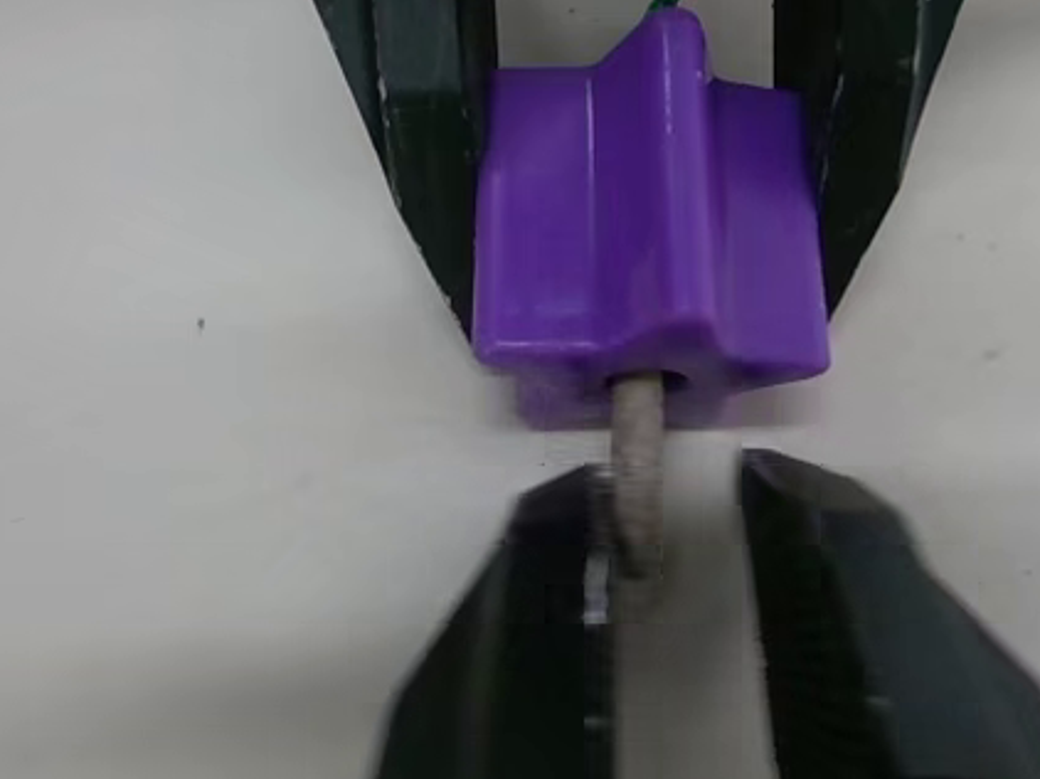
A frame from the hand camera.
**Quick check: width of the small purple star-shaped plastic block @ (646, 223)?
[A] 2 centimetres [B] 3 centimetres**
B

